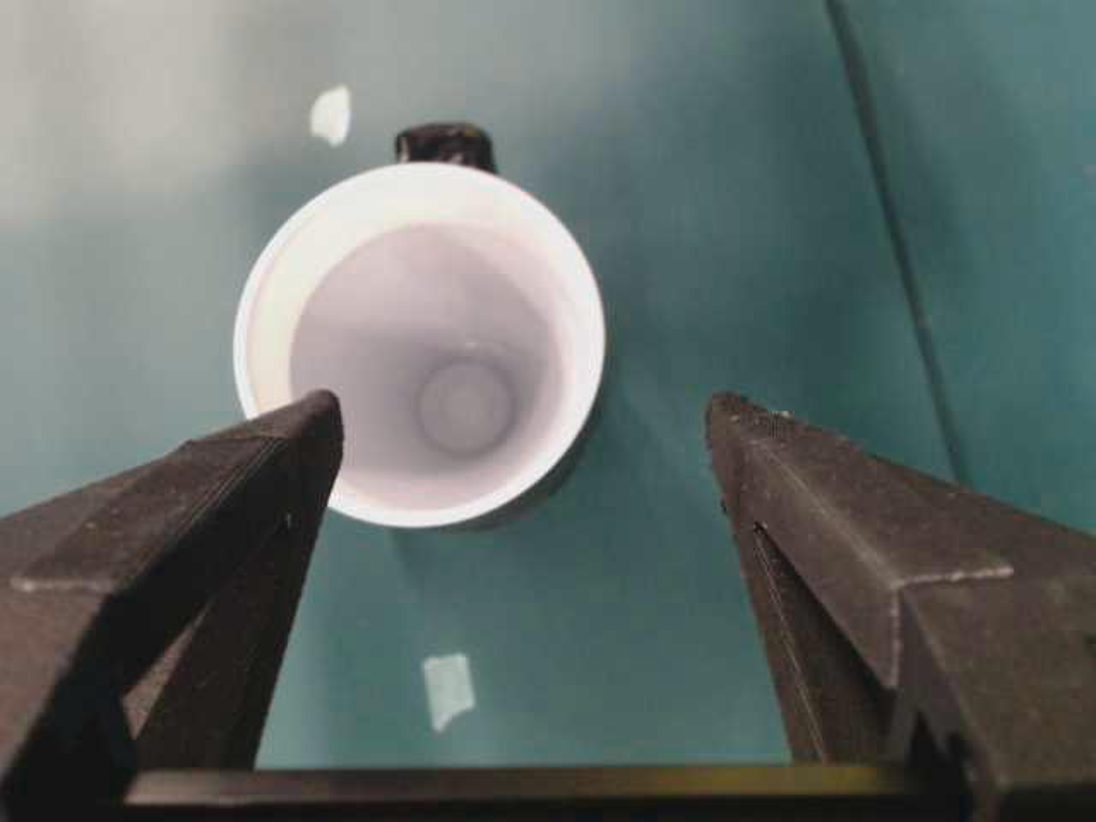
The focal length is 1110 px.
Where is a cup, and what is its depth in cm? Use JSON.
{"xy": [420, 341], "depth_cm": 30.2}
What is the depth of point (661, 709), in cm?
30.8
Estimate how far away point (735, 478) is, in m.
0.136
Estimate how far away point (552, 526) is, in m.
0.318
